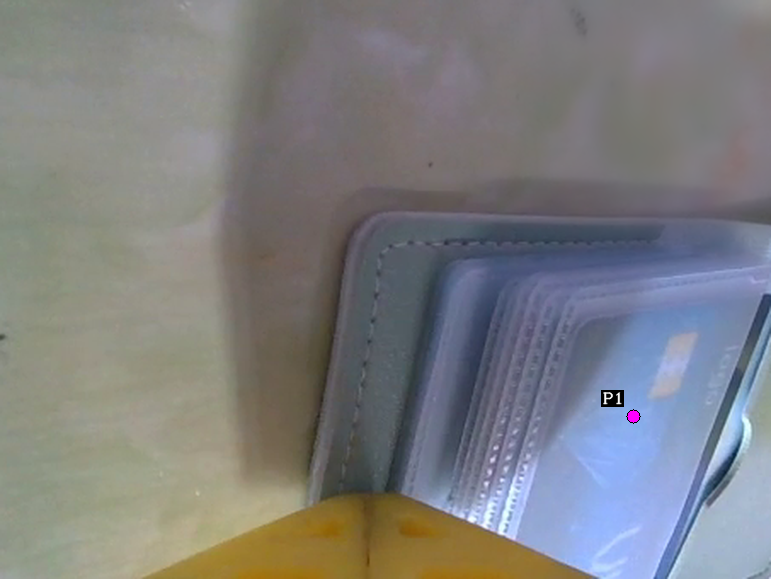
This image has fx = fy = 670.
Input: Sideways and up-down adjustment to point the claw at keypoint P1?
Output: right by 4.2 centimetres, up by 0.2 centimetres
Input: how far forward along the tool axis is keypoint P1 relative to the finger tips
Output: 1.4 centimetres
